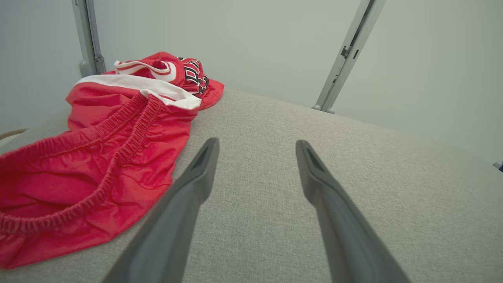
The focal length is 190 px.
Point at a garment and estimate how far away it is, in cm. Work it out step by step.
Location: (86, 179)
Edge pixels: (56, 136), (136, 221)
Span in the image = sqrt((136 - 56)^2 + (221 - 136)^2) = 117 px
Actual span: about 10.5 cm
Distance = focal length * actual span / span in the image = 190 * 10.5 / 117 = 17.1 cm
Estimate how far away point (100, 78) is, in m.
0.255
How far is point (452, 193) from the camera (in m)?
0.319
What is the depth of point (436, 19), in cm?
65.9
